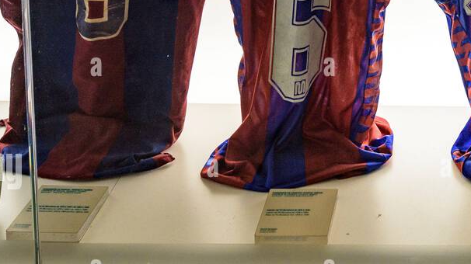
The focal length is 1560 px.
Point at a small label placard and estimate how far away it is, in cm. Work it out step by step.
Location: (60, 213)
Endpoints: (5, 234), (109, 192)
Size in the image = √((109 − 5)² + (234 − 192)²) = 112 px
True size ≈ 23.9 cm
Depth = focal length × true size ÷ size in the image = 1560 × 23.9 ÷ 112 = 332.9 cm
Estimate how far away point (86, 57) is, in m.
3.561
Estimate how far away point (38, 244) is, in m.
3.233
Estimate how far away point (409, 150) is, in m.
3.652
